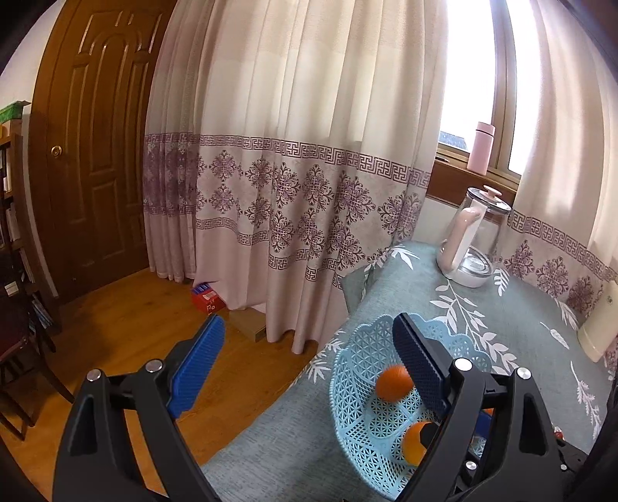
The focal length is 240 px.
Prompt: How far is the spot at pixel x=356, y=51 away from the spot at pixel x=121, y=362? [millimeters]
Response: ~1550 mm

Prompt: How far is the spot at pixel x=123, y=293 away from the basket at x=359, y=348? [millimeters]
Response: ~1575 mm

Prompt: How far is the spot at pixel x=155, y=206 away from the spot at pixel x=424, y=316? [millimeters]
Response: ~1358 mm

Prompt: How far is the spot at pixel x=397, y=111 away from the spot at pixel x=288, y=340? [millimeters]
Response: ~1063 mm

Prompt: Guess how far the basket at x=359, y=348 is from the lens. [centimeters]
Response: About 22 cm from the camera.

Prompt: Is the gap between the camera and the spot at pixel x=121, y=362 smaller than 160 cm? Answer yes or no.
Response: Yes.

